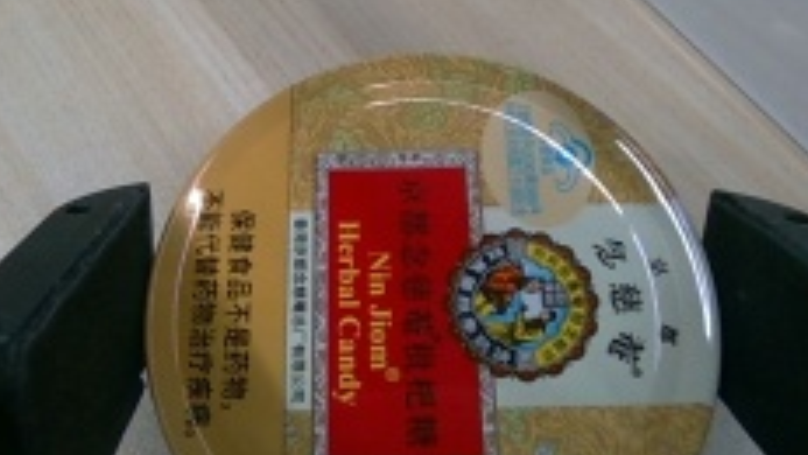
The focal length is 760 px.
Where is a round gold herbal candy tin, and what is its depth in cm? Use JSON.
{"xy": [435, 341], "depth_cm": 9.2}
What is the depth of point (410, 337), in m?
0.092
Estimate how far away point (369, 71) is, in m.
0.105
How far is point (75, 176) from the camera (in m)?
0.126
